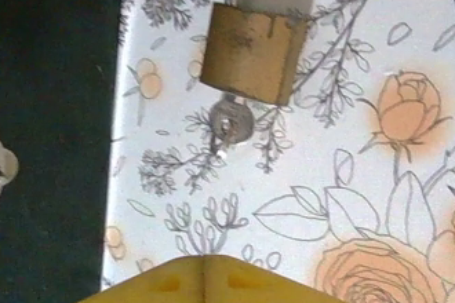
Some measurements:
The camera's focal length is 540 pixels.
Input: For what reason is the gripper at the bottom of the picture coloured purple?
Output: It is yellow, not purple.
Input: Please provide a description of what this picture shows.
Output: A brown object and a small, round grey item rest on a white surface printed with flowers and leaves, beside a dark green area, with a yellow gripper at the bottom edge.
Input: Would you mind estimating how wide the object at (x=229, y=123) is? [millimetres]
Output: approximately 17 millimeters
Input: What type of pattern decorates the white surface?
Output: A floral pattern with leaves
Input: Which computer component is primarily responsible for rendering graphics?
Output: The graphics processing unit (GPU)
Input: Measure the object at (x=13, y=24) to the object at (x=229, y=123), straight line. [millimetres]
Output: approximately 75 millimeters
